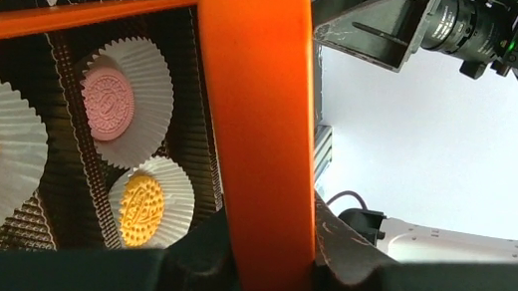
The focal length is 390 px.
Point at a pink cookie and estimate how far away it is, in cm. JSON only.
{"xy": [109, 97], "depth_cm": 23.2}
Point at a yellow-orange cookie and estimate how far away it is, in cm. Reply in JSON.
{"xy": [141, 201], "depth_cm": 26.4}
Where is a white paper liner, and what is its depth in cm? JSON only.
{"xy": [18, 131], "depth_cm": 17.0}
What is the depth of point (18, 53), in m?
0.165
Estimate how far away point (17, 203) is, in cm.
17.0
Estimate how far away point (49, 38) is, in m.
0.159
